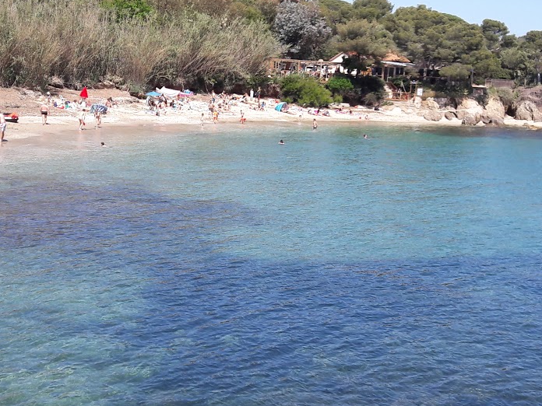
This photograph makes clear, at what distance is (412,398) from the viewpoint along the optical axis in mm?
12580

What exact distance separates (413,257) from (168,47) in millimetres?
48064

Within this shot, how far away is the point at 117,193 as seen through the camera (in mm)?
30292

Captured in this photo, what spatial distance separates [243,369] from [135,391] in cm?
195

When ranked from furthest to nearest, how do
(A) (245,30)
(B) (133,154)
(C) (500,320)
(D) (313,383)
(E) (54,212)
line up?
(A) (245,30)
(B) (133,154)
(E) (54,212)
(C) (500,320)
(D) (313,383)

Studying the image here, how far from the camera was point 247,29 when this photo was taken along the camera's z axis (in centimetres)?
7317

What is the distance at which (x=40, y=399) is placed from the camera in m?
12.0

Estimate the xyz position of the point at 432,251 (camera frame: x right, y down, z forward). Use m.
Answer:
(4.70, 1.41, 23.27)

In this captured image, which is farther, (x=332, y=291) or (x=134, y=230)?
(x=134, y=230)

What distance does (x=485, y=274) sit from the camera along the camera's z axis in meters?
20.7

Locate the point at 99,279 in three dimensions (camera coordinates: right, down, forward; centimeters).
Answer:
(-387, 175, 1864)

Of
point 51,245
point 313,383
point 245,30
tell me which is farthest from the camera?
point 245,30

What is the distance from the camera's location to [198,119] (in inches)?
2394

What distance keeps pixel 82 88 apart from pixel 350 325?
50.2m

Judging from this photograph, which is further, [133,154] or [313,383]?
[133,154]

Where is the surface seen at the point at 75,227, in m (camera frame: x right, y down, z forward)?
(-5.65, 0.73, 23.99)

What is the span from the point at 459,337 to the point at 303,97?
58929 mm

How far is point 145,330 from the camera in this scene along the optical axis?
15.4 meters

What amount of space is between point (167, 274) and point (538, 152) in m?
42.1

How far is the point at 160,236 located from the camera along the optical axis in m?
23.5

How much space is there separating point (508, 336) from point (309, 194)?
17.0 m

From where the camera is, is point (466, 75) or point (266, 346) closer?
point (266, 346)

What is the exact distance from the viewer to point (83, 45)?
62.1m
